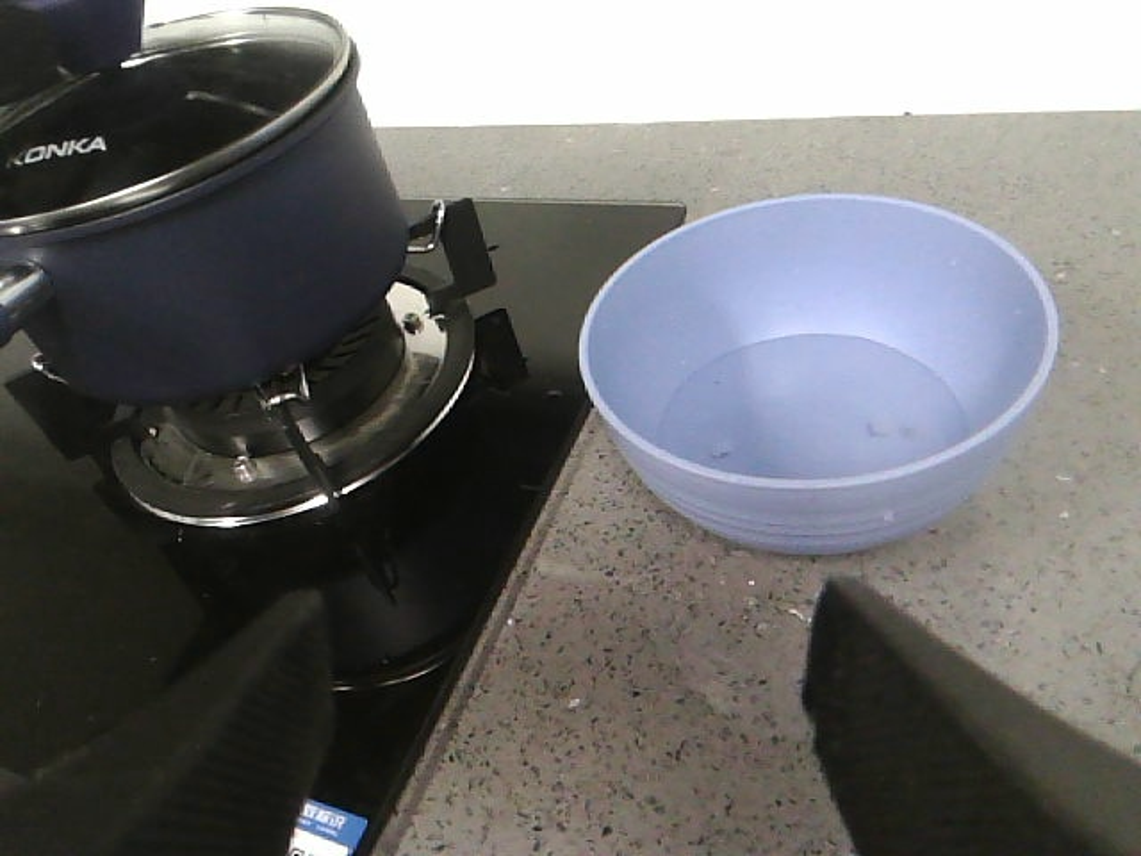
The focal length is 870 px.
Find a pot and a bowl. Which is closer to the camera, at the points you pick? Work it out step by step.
Pot: pixel (204, 223), depth ≈ 28.9 cm
Bowl: pixel (813, 370), depth ≈ 35.1 cm
Comparison: 28.9 < 35.1
Closer: pot
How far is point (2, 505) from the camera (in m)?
0.411
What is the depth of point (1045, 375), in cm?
24.6
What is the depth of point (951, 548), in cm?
29.7
